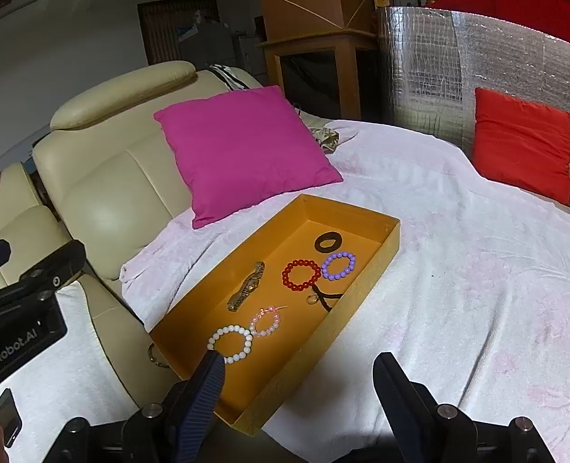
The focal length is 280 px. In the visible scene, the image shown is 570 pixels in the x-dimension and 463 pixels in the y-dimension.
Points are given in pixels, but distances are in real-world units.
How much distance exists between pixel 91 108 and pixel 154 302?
609mm

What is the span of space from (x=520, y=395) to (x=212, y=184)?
692 mm

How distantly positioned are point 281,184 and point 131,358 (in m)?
0.501

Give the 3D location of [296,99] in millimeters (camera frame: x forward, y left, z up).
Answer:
(1172, -45, 597)

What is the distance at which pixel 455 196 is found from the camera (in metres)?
0.586

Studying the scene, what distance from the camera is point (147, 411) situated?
0.217 ft

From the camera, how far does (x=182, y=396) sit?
3.01 inches

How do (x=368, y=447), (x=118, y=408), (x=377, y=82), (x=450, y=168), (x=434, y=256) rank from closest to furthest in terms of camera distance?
(x=368, y=447) → (x=118, y=408) → (x=434, y=256) → (x=450, y=168) → (x=377, y=82)

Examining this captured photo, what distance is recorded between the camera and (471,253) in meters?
0.420

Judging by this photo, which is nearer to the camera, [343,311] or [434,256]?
[343,311]

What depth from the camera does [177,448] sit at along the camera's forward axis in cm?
5.6

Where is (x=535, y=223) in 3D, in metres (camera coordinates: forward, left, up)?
(0.466, -0.578, 0.051)

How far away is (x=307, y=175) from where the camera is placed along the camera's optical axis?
706mm

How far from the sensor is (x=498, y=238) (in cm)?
44.0

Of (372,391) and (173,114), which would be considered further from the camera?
(173,114)

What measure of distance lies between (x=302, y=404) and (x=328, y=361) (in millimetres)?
64

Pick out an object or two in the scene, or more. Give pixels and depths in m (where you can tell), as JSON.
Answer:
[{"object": "orange tray", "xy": [365, 288], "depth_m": 0.369}, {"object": "phone", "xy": [8, 416]}, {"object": "red bracelet", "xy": [301, 274]}, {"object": "pink bracelet", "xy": [264, 322]}, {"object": "silver foil panel", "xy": [494, 68]}, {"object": "purple bracelet", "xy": [338, 266]}]

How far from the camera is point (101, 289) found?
23.76 inches
